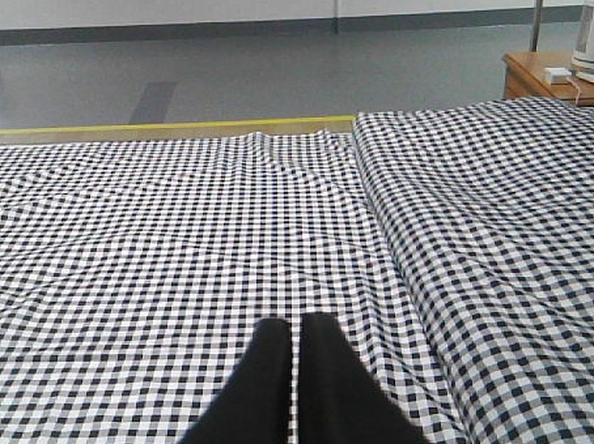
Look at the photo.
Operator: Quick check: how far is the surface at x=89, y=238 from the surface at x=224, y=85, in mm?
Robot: 2567 mm.
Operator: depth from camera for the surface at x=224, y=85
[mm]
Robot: 3531 mm.
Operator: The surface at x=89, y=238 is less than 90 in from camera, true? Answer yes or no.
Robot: Yes.
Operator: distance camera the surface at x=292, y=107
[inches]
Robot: 124.7 in.
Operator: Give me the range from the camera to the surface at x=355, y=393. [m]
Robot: 0.089 m.
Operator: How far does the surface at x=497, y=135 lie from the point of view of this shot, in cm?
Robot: 121.0 cm.
